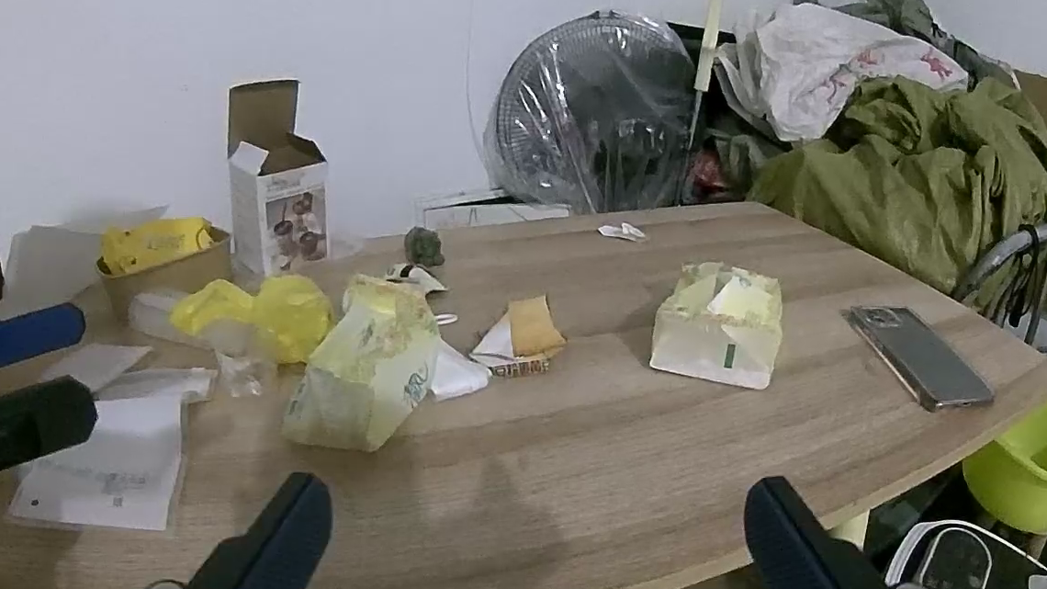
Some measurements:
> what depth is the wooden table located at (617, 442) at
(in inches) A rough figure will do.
14 inches
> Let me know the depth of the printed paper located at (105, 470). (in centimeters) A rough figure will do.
27 centimeters
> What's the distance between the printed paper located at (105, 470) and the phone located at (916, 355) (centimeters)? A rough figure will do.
62 centimeters
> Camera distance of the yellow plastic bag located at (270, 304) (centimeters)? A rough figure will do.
43 centimeters
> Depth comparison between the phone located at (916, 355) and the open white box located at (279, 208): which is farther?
the open white box
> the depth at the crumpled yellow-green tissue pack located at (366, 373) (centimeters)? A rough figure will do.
33 centimeters
